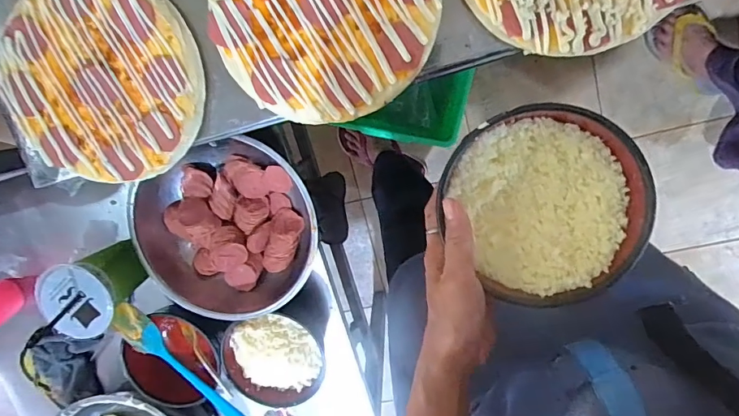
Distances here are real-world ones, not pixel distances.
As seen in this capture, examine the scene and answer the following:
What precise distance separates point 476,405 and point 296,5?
1.239ft

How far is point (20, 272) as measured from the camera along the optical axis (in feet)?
1.91

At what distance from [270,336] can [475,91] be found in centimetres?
73.4

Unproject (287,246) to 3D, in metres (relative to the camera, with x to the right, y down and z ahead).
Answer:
(-0.109, 0.050, 0.595)

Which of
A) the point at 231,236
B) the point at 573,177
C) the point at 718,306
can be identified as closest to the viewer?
the point at 573,177

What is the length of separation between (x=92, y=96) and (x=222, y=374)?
40.0 centimetres

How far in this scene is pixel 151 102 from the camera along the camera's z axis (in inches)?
16.44

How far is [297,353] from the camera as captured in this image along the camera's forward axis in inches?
23.62

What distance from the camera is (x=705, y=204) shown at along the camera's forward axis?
44.86 inches

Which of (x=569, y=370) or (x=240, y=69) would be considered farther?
(x=240, y=69)

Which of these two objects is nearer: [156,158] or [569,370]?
[569,370]

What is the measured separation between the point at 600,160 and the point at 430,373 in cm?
19.8

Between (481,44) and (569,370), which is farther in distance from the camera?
(481,44)

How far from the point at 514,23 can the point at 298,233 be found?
0.36 m

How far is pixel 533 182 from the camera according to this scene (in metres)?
0.36

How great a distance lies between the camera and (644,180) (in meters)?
0.32

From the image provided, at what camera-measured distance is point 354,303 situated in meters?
0.90

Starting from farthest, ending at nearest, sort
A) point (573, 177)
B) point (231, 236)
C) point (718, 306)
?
point (231, 236) > point (718, 306) > point (573, 177)

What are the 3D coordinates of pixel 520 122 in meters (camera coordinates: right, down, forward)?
(0.113, -0.064, 0.342)

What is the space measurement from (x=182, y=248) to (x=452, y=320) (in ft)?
1.37

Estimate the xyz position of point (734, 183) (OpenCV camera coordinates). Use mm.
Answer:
(857, -59, 1111)

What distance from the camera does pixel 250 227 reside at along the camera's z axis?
0.60 m

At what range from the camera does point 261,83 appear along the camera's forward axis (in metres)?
0.40
